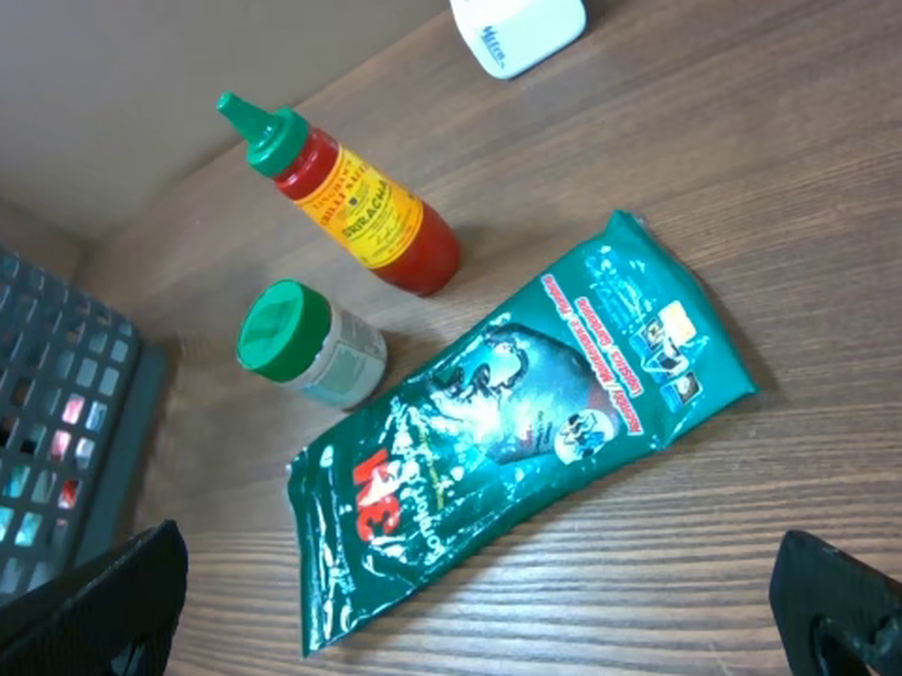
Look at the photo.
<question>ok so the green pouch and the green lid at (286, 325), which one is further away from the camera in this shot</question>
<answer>The green lid.</answer>
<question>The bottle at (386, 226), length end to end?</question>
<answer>About 7.0 inches.</answer>
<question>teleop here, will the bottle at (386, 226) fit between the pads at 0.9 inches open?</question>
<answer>No.</answer>
